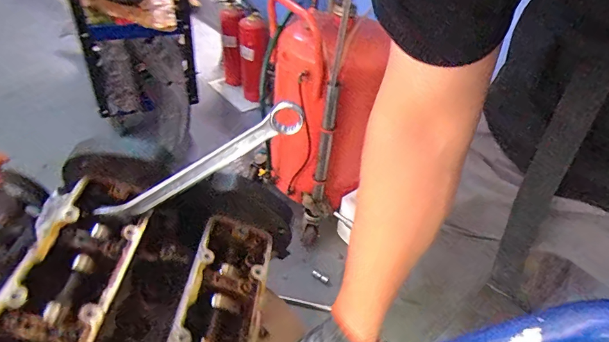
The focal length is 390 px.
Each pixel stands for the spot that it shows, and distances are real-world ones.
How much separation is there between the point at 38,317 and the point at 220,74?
6.085 ft

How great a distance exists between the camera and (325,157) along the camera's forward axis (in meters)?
1.16

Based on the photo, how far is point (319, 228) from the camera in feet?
4.28

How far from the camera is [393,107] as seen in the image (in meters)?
0.34

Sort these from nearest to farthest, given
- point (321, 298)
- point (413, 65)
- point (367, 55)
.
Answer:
point (413, 65)
point (367, 55)
point (321, 298)

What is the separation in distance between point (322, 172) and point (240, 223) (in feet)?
2.36

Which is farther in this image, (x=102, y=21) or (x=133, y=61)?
(x=133, y=61)

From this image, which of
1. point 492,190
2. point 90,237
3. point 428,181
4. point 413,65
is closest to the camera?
point 413,65

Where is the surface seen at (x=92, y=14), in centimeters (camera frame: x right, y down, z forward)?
(-74.3, -55.0, 135.4)

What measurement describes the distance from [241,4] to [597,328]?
6.022 ft

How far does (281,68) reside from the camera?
46.62 inches

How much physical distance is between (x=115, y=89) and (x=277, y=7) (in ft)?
3.18

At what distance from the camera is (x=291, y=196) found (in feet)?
4.41

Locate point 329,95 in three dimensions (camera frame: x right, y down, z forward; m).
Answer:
(0.065, -0.199, 1.022)

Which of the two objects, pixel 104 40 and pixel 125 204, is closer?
pixel 125 204

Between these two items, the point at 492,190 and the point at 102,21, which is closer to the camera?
the point at 492,190

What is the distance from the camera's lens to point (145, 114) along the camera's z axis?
1609 millimetres

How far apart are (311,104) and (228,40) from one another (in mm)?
1177

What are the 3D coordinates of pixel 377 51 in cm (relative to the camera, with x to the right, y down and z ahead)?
(20.1, -33.0, 106.6)

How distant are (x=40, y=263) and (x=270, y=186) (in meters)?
1.00

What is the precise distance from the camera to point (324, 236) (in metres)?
1.32

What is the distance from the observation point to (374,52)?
1062mm

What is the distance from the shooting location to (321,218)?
1.30 metres
